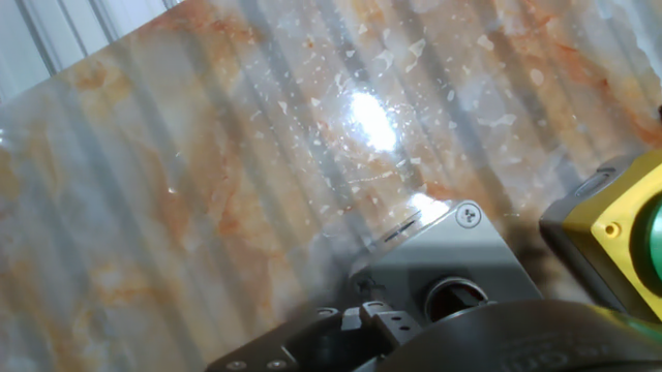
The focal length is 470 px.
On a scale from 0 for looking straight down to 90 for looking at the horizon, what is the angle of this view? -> ~3 degrees
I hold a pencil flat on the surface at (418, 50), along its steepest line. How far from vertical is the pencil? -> ~90 degrees
